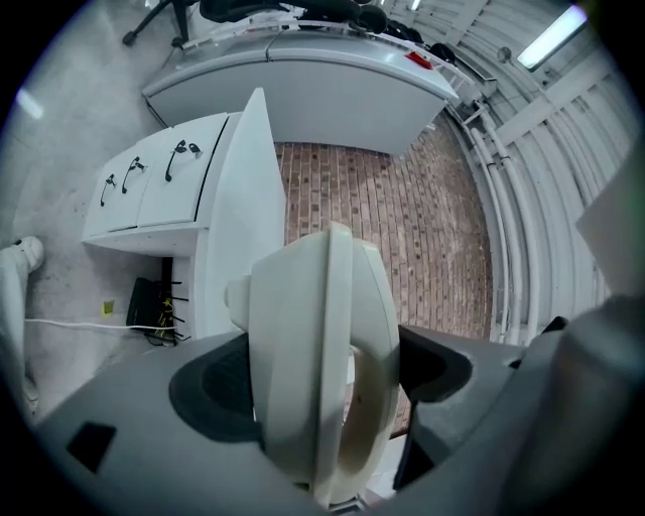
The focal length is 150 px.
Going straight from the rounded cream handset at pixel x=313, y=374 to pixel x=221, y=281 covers 193 millimeters.
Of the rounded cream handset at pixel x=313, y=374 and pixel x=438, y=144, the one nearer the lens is the rounded cream handset at pixel x=313, y=374.
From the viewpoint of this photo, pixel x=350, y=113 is 591 millimeters away.
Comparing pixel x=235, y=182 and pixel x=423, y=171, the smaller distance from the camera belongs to pixel x=235, y=182.
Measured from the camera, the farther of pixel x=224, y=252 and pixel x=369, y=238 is pixel x=369, y=238.
